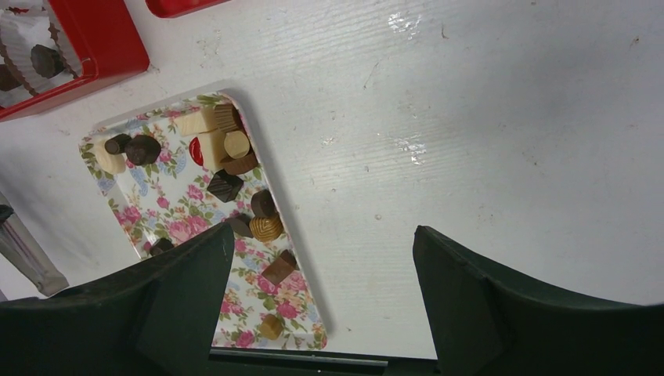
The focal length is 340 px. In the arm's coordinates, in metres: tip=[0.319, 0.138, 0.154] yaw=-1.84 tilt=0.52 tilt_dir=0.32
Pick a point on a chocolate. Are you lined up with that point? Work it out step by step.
Chocolate: pixel (225, 186)
Where the gripper would land: (379, 135)
Error right in the image ~ -0.139 m
Error up in the image ~ -0.057 m
Image right, in the arm's axes = (cos(yaw), sin(yaw)) = (cos(-1.84), sin(-1.84)) = (-0.266, -0.964)
Image up, in the arm's axes = (-sin(yaw), cos(yaw)) = (0.964, -0.266)
Move = error right * image right + error up * image up = -0.139 * (-0.266, -0.964) + (-0.057) * (0.964, -0.266) = (-0.018, 0.149) m
Goal = tip + move = (0.319, 0.138) + (-0.018, 0.149) = (0.301, 0.287) m
Distance to move = sqrt((-0.018)**2 + 0.149**2) = 0.150 m
Lined up (within 0.02 m)? 0.150 >= 0.02, so no
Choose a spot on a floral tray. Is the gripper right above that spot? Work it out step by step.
Floral tray: pixel (162, 205)
Where the gripper would land: (379, 135)
Error right in the image ~ -0.236 m
Error up in the image ~ -0.101 m
Image right, in the arm's axes = (cos(yaw), sin(yaw)) = (cos(-1.84), sin(-1.84)) = (-0.266, -0.964)
Image up, in the arm's axes = (-sin(yaw), cos(yaw)) = (0.964, -0.266)
Move = error right * image right + error up * image up = -0.236 * (-0.266, -0.964) + (-0.101) * (0.964, -0.266) = (-0.035, 0.254) m
Goal = tip + move = (0.319, 0.138) + (-0.035, 0.254) = (0.284, 0.392) m
Distance to move = sqrt((-0.035)**2 + 0.254**2) = 0.256 m
Lined up (within 0.02 m)? 0.256 >= 0.02, so no
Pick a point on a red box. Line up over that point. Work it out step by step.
Red box: pixel (95, 19)
Where the gripper would land: (379, 135)
Error right in the image ~ -0.223 m
Error up in the image ~ 0.085 m
Image right, in the arm's axes = (cos(yaw), sin(yaw)) = (cos(-1.84), sin(-1.84)) = (-0.266, -0.964)
Image up, in the arm's axes = (-sin(yaw), cos(yaw)) = (0.964, -0.266)
Move = error right * image right + error up * image up = -0.223 * (-0.266, -0.964) + 0.085 * (0.964, -0.266) = (0.141, 0.192) m
Goal = tip + move = (0.319, 0.138) + (0.141, 0.192) = (0.460, 0.330) m
Distance to move = sqrt(0.141**2 + 0.192**2) = 0.238 m
Already lined up (within 0.02 m)? 0.238 >= 0.02, so no
